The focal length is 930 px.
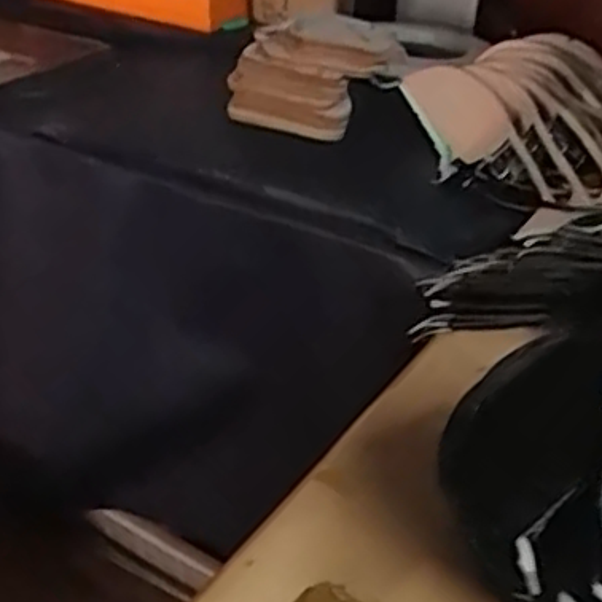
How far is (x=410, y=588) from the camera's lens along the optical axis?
0.449 m

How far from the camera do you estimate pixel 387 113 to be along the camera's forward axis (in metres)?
1.003

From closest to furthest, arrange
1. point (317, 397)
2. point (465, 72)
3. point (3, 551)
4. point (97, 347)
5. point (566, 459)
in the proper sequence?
1. point (566, 459)
2. point (317, 397)
3. point (465, 72)
4. point (97, 347)
5. point (3, 551)

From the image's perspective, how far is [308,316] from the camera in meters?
0.886

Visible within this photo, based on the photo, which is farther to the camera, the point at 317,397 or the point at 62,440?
the point at 62,440

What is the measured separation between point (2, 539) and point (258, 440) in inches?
23.99

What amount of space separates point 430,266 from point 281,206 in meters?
0.162

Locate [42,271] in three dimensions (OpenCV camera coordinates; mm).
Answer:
(-304, -34, 1087)

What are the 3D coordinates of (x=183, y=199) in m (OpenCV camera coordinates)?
(-0.116, -0.099, 0.920)

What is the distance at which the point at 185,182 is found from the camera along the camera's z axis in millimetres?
907

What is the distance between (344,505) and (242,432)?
543 mm

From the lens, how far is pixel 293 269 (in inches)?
34.72

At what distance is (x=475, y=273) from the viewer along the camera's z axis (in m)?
0.681

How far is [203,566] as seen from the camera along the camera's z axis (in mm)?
1243

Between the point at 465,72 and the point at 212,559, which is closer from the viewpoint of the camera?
the point at 465,72

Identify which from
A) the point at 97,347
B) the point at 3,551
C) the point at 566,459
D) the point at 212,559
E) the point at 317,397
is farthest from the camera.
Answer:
the point at 3,551

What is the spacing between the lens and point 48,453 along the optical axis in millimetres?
1305

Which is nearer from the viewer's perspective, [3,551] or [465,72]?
[465,72]

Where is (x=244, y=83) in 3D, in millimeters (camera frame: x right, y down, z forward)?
(-62, -236, 1018)

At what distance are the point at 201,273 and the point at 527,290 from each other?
1.195 feet

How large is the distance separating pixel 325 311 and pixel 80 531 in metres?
0.702

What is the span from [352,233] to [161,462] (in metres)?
0.505

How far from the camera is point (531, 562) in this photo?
37.9cm
